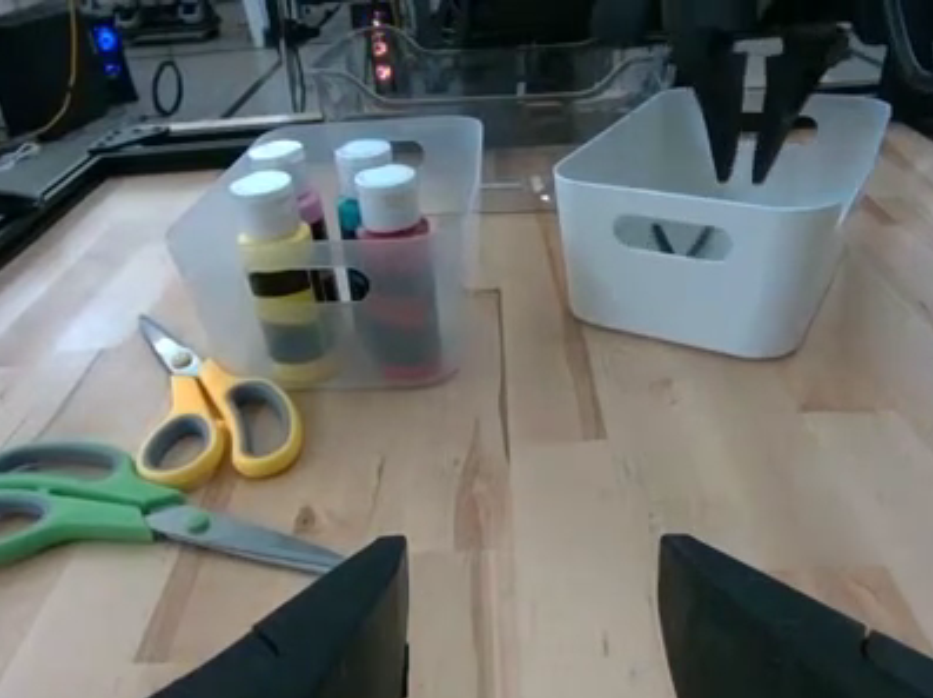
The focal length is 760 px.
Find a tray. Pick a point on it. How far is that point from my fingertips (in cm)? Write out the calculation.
Where the fingertips would meet: at (538, 563), depth ~ 11.0 cm
Tray: at (696, 259), depth ~ 35.5 cm
Forward = object depth - fingertip depth = 35.5 - 11.0 = 24.5 cm
Right of the fingertips ~ 9.7 cm
Down from the fingertips ~ -9.9 cm
Distance = sqrt(forward**2 + right**2 + down**2) = sqrt(24.5**2 + 9.7**2 + (-9.9)**2) = 28.1 cm
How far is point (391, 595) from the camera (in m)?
0.09
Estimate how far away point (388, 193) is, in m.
0.34
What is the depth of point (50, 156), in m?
3.70
